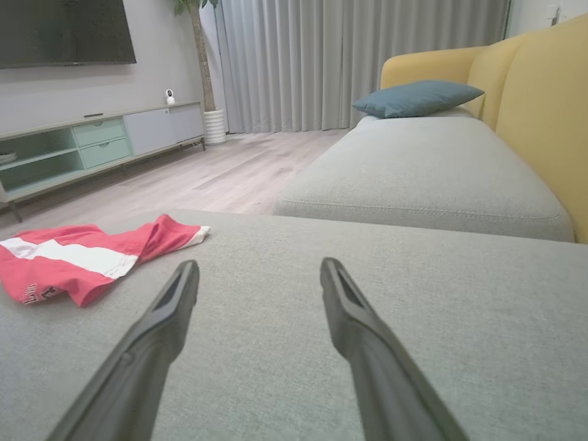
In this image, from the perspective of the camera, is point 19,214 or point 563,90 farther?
point 19,214

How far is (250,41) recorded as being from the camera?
3719mm

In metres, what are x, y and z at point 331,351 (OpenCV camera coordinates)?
(0.028, 0.097, 0.222)

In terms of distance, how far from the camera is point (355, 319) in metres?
0.080

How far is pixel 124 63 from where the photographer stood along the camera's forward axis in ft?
8.141

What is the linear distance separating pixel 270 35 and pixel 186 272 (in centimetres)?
414.3

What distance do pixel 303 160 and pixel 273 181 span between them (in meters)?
0.541

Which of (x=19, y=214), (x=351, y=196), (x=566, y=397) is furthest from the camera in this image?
(x=19, y=214)

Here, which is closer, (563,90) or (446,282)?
(446,282)

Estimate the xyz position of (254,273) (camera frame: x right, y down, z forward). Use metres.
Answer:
(-0.043, 0.058, 0.322)

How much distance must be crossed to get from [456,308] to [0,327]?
1.475 ft

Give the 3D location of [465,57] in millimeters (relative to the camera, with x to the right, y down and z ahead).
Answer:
(1246, -1194, 2435)

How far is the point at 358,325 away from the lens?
79mm

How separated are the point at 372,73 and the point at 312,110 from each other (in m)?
0.740

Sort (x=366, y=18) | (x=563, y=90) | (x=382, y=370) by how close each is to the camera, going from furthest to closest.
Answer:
1. (x=366, y=18)
2. (x=563, y=90)
3. (x=382, y=370)

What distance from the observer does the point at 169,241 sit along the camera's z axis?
38.0 cm

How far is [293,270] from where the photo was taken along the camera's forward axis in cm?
32.4

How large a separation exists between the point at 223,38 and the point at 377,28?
5.902ft

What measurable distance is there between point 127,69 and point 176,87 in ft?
2.074

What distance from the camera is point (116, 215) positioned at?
1597mm

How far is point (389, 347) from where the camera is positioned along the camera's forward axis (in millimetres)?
72

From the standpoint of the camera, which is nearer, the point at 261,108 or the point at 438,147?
the point at 438,147

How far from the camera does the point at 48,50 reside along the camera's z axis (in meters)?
1.894
